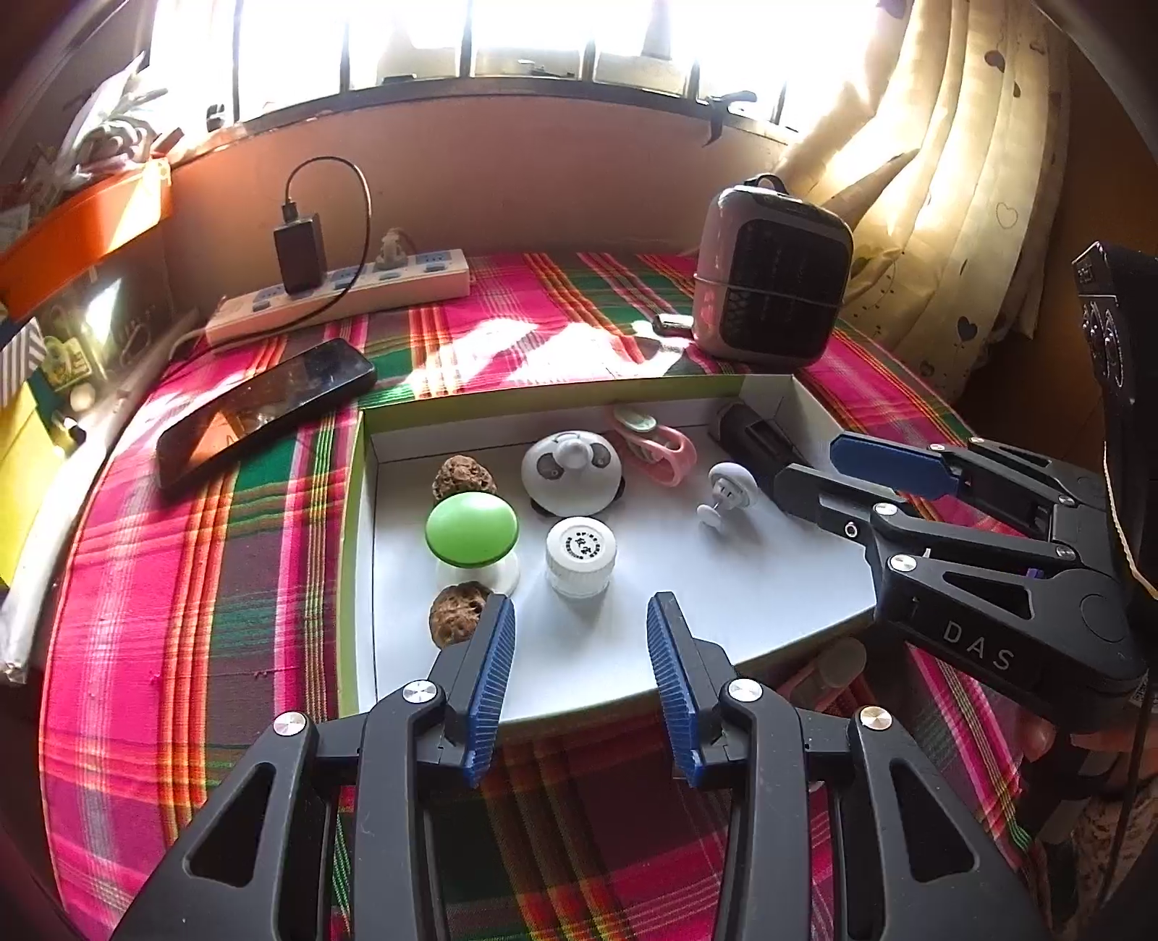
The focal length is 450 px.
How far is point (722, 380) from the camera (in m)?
0.23
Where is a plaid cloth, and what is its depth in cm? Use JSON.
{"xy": [528, 844], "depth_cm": 10.9}
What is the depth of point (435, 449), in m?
0.21
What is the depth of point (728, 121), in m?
0.41
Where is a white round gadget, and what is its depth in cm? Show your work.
Location: (580, 547)
Edges: (581, 517), (581, 598)
Apparent span = 598 - 517 = 81 px
True span ≈ 3.1 cm
Depth = focal length · true span / apparent span = 450 · 3.1 / 81 = 17.2 cm
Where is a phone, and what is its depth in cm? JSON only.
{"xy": [303, 386], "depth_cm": 23.8}
